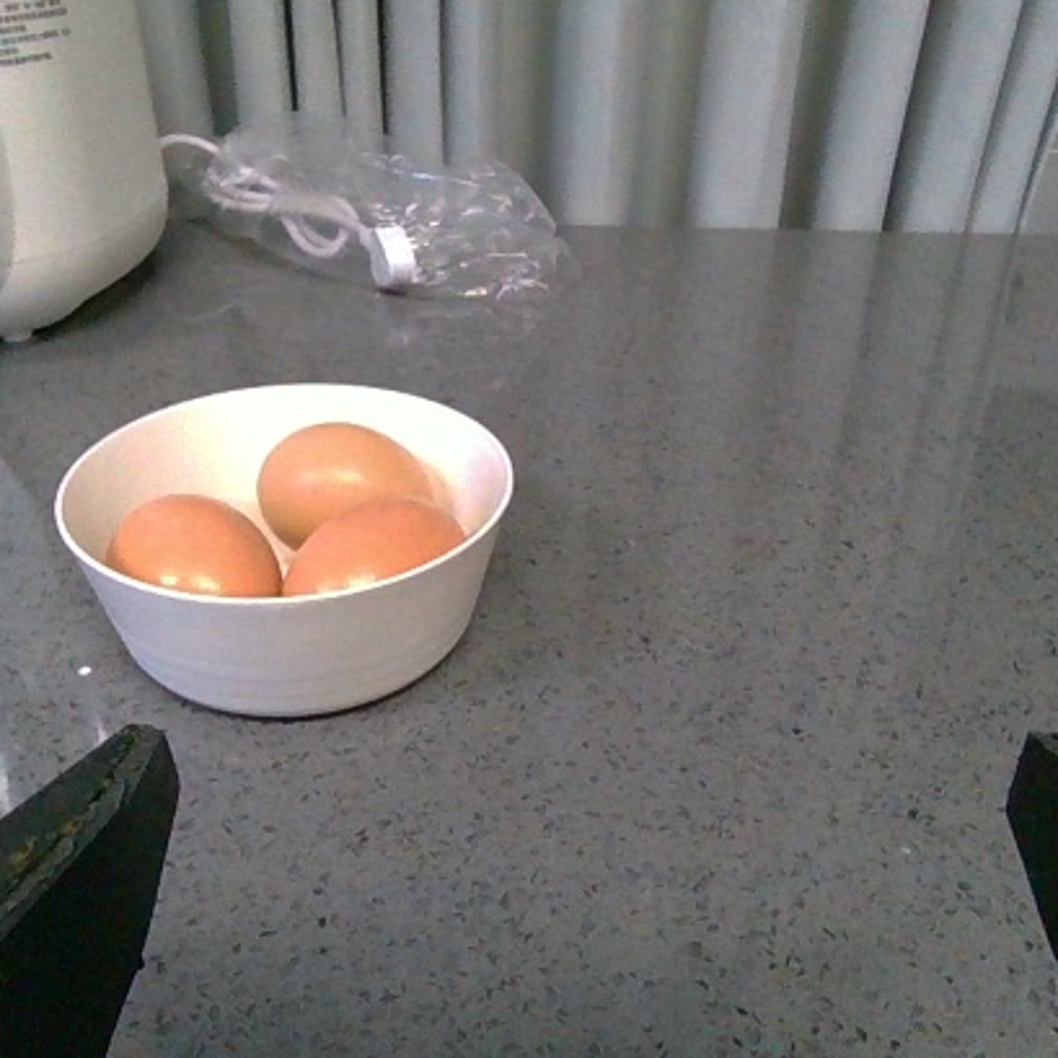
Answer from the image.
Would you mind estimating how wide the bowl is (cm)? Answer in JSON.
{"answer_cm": 10.2}
